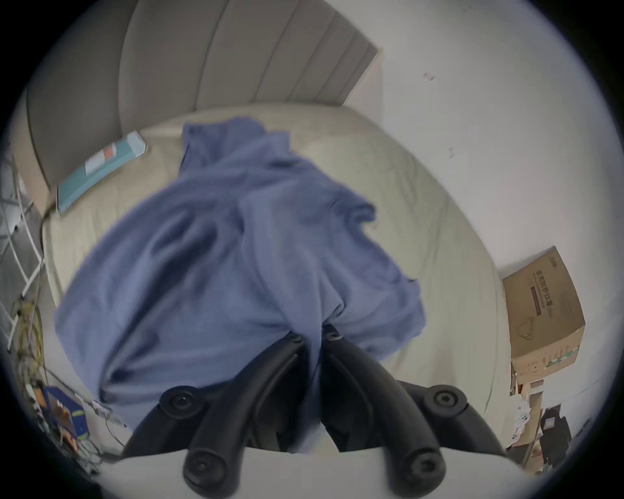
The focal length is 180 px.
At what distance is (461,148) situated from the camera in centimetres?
61.3

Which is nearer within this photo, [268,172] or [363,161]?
[268,172]

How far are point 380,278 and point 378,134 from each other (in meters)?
0.724

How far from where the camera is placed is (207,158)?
0.629ft

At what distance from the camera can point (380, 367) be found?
6.4 cm

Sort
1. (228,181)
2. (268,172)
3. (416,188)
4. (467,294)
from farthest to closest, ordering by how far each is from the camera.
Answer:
(416,188) → (467,294) → (268,172) → (228,181)

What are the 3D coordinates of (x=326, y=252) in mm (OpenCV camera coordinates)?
(16, 2, 204)

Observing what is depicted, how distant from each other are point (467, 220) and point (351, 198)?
0.957 metres

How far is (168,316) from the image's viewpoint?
111 millimetres

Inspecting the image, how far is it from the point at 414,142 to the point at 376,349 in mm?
968

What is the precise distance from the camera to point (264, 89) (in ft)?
1.130

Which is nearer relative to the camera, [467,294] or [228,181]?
[228,181]

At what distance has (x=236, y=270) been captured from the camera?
0.146m

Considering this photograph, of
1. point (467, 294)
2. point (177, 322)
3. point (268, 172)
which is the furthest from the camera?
point (467, 294)

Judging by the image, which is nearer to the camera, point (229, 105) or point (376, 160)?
point (229, 105)

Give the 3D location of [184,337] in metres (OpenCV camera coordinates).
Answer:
(-0.099, 0.067, 0.110)

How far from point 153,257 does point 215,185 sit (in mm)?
101

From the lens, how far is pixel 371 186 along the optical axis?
35.7 cm

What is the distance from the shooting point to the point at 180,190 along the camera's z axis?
0.149 meters

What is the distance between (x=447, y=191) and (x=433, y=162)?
0.174m

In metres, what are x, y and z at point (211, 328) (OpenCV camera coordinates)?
(-0.079, 0.061, 0.123)

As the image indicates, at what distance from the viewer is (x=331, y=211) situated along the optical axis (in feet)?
0.781

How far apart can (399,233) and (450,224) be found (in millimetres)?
387
